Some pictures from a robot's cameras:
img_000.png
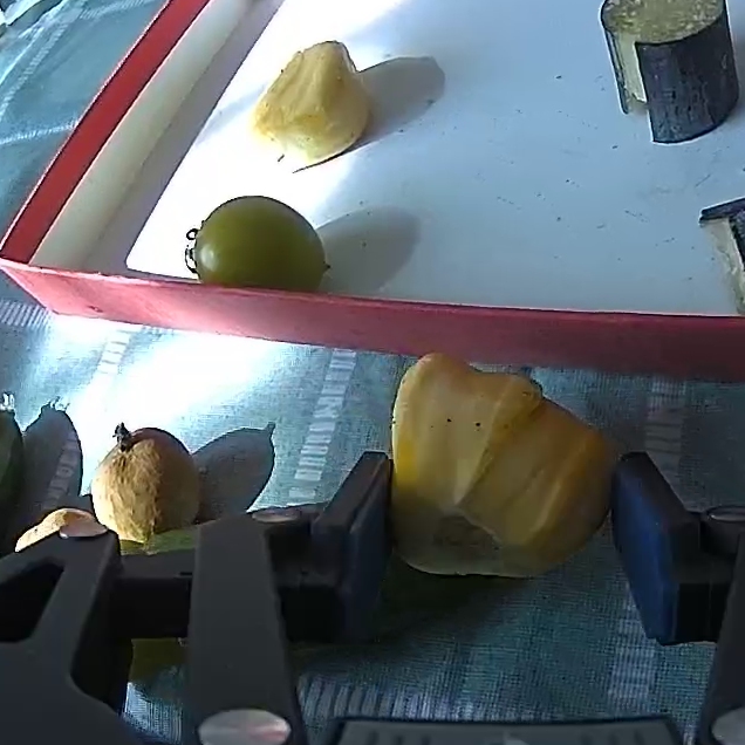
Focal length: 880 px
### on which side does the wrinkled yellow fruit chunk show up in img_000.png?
Right.

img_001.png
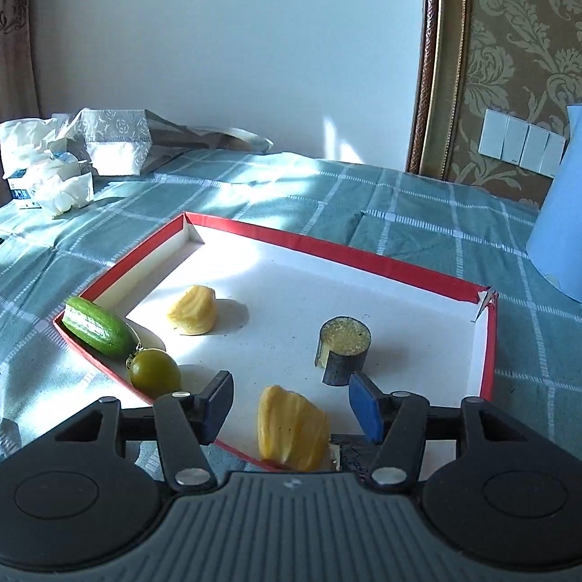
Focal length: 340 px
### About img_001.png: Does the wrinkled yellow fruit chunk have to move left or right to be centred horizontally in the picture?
Right.

